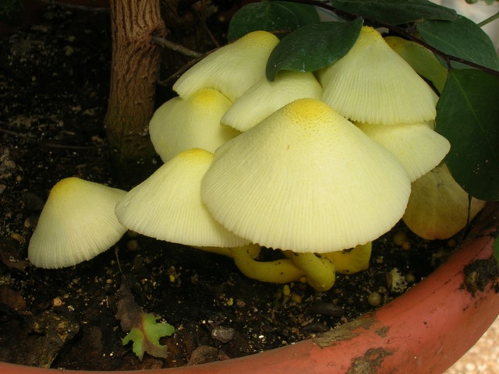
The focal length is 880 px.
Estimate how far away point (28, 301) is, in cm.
25.3
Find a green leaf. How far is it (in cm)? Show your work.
Pixel: (313, 47)
Endpoints: (267, 66), (361, 26)
Size in the image = √((361 - 267)² + (66 - 26)²) = 102 px
Physical size ≈ 2.7 cm
Depth = focal length · physical size / size in the image = 880 · 2.7 / 102 = 23.3 cm
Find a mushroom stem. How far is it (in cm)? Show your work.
Pixel: (264, 266)
Endpoints: (231, 254), (299, 277)
Size in the image = √((299 - 231)² + (277 - 254)²) = 72 px
Physical size ≈ 2.1 cm
Depth = focal length · physical size / size in the image = 880 · 2.1 / 72 = 25.7 cm
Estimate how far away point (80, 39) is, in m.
0.328
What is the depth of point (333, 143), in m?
0.213
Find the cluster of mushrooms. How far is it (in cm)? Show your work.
Pixel: (274, 167)
Endpoints: (40, 216), (440, 135)
Size in the image = √((440 - 40)² + (216 - 135)²) = 408 px
Physical size ≈ 10.7 cm
Depth = focal length · physical size / size in the image = 880 · 10.7 / 408 = 23.1 cm
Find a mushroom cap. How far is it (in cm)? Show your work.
Pixel: (306, 181)
Endpoints: (204, 177), (408, 188)
Size in the image = √((408 - 204)² + (188 - 177)²) = 204 px
Physical size ≈ 5.0 cm
Depth = focal length · physical size / size in the image = 880 · 5.0 / 204 = 21.6 cm
